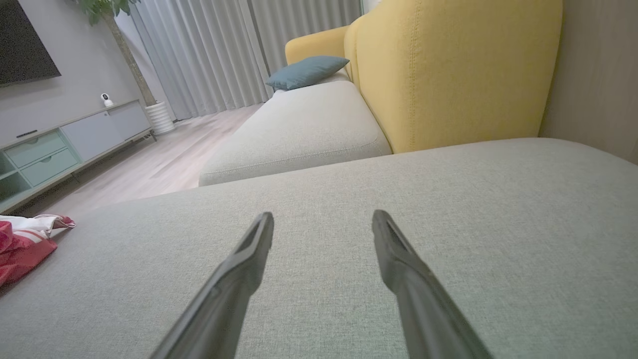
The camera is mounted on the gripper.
From the look of it, point <520, 278> is 20cm from the camera.
Measured from the camera, the closer of point <342, 300> and point <511, 194> is point <342, 300>.
Seen from the camera, of point <188, 173> and point <292, 283> the further one is point <188, 173>.
The distance of point <188, 173> from point <511, 194> is about 184cm.
In camera coordinates, point <193, 277> has a depth of 27cm.
Looking through the camera, point <167, 153> is about 232cm away.
The Euclidean distance from point <193, 277> to point <342, 300> measures 17cm.
